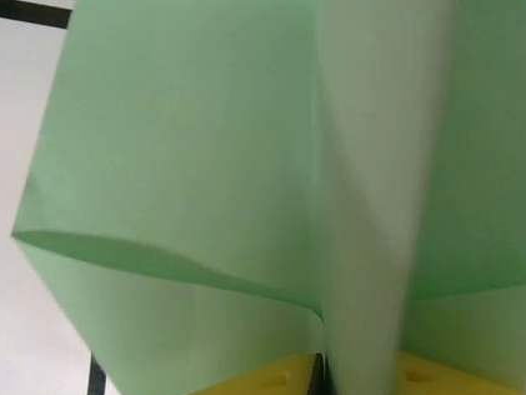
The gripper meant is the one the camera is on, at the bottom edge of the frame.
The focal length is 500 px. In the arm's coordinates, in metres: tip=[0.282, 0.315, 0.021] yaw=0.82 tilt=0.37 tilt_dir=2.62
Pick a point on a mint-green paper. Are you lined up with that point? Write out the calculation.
Mint-green paper: pixel (309, 126)
Going straight down, the gripper lands at: (346, 377)
Gap right in the image ≈ -0.005 m
Gap up in the image ≈ 0.047 m
Image right, in the arm's axes = (cos(yaw), sin(yaw)) = (cos(0.82), sin(0.82)) = (0.682, 0.731)
Image up, in the arm's axes = (-sin(yaw), cos(yaw)) = (-0.731, 0.682)
Move = gap right × image right + gap up × image up = -0.005 × (0.682, 0.731) + 0.047 × (-0.731, 0.682) = (-0.038, 0.028) m
Goal = tip + move = (0.282, 0.315) + (-0.038, 0.028) = (0.244, 0.343) m
Length of the move = √((-0.038)² + 0.028²) = 0.047 m
Lined up (within 0.02 m)? 0.047 ≥ 0.02, so no
